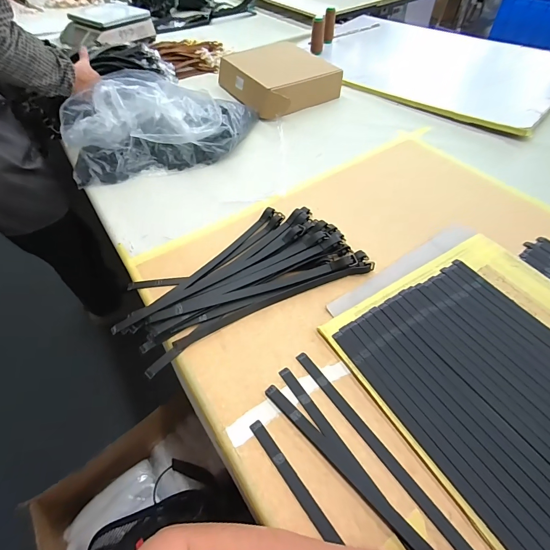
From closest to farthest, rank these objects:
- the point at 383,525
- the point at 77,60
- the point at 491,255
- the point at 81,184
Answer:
the point at 383,525, the point at 491,255, the point at 81,184, the point at 77,60

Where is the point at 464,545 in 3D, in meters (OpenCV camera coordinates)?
(0.205, 0.293, 0.344)

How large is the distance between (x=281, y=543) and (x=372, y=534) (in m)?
0.108

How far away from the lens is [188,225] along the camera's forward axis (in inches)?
26.44

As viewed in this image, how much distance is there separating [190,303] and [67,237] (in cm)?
72.9

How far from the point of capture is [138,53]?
3.367 feet

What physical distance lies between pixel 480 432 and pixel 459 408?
0.034 metres

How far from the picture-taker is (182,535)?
31.1 cm

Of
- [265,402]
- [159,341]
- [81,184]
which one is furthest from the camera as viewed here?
[81,184]

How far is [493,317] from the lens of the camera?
0.512 metres

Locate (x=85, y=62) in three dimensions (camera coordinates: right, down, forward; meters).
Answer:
(-0.533, -0.597, 0.891)

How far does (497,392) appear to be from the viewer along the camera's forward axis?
0.436m

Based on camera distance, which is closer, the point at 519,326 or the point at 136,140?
the point at 519,326

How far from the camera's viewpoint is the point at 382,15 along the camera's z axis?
2.167 metres

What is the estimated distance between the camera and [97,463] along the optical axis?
2.158 ft

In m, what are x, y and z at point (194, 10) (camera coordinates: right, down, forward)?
(-0.443, -1.445, 1.735)

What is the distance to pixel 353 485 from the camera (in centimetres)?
37.7

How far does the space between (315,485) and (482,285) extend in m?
0.421

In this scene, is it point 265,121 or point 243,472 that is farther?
point 265,121

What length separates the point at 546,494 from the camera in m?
0.365

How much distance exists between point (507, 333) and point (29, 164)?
116.1cm

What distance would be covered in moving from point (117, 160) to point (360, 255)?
614mm

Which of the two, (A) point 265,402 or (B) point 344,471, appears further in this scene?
(A) point 265,402
